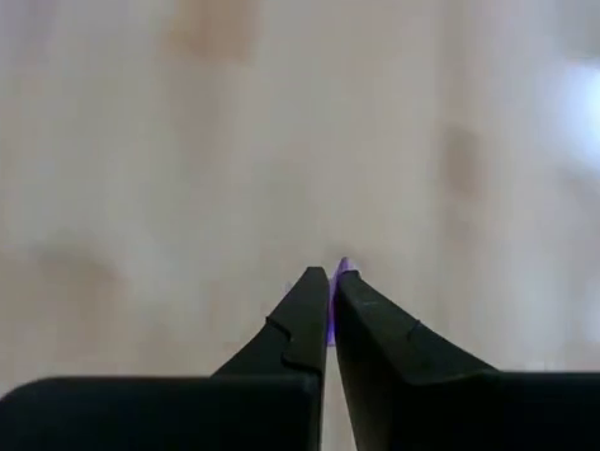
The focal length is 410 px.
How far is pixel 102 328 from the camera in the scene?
6.22 inches

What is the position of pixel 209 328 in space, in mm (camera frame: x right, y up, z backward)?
(-36, -41, -166)

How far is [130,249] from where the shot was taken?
164 millimetres

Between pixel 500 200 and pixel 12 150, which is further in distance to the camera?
pixel 500 200

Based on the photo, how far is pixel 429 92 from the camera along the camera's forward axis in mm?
201

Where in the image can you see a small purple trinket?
[340, 268]

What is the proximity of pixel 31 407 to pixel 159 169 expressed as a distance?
0.483ft

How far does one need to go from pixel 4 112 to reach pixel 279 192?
115 millimetres

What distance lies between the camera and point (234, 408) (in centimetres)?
3.4

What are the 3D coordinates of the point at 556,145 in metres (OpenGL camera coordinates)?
(0.132, 0.041, -0.211)

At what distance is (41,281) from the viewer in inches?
6.15

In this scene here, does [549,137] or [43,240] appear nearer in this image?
[43,240]

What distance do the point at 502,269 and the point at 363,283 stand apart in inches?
4.99

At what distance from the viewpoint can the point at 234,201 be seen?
0.175m

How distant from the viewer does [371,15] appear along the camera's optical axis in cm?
20.1

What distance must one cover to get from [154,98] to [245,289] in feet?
0.294

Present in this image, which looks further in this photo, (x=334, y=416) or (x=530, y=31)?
(x=530, y=31)

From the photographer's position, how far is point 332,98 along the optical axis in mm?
191
